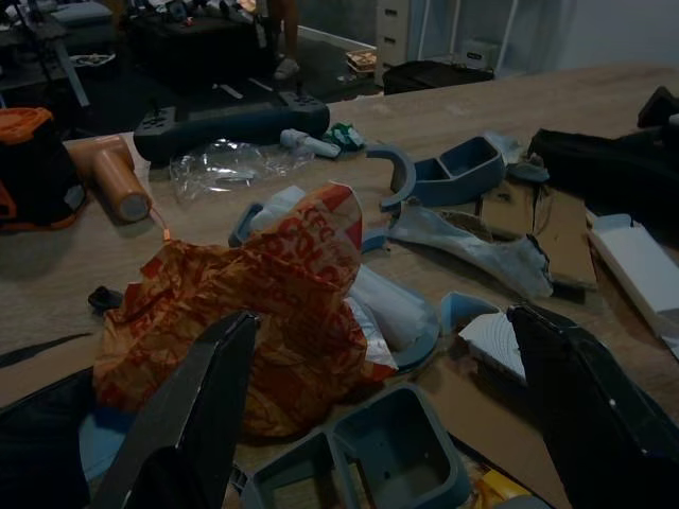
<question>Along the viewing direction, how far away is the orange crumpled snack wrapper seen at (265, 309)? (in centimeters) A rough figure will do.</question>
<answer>21 centimeters</answer>
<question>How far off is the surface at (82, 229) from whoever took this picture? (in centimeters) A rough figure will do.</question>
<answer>37 centimeters</answer>
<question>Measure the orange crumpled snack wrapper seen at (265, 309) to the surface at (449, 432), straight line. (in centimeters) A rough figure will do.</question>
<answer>11 centimeters</answer>
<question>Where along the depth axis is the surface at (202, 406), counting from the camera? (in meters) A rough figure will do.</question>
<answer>0.07 meters</answer>
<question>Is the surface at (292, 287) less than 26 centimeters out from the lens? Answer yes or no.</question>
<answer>Yes</answer>
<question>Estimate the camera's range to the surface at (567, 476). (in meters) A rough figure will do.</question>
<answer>0.08 meters</answer>
